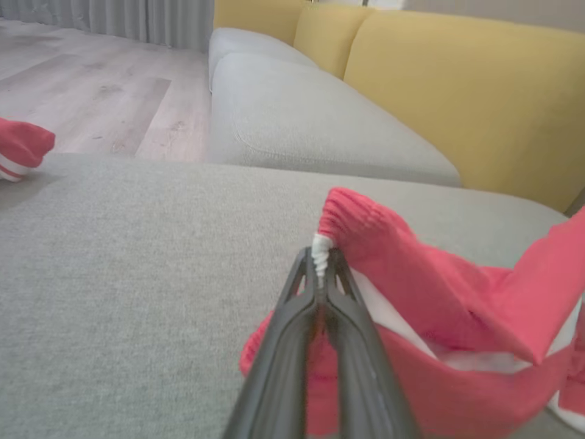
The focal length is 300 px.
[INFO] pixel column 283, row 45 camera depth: 2.04 metres.
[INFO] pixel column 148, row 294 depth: 0.19 metres.
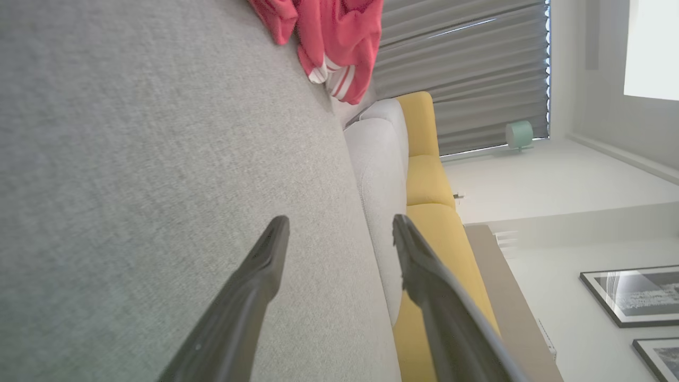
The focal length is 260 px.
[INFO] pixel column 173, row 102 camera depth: 0.13 metres.
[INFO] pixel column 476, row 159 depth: 3.21 metres.
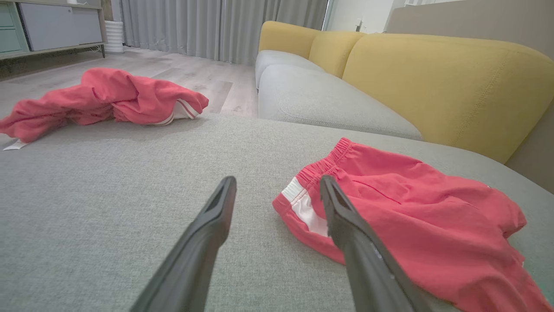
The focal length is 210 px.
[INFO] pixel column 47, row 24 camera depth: 1.54 metres.
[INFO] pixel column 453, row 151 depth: 0.51 metres.
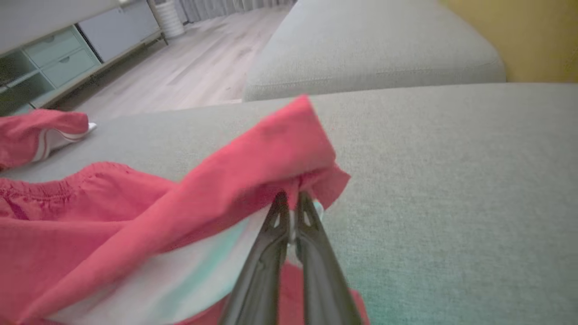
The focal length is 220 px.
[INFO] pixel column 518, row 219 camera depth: 0.15 metres.
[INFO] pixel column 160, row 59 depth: 2.18 metres.
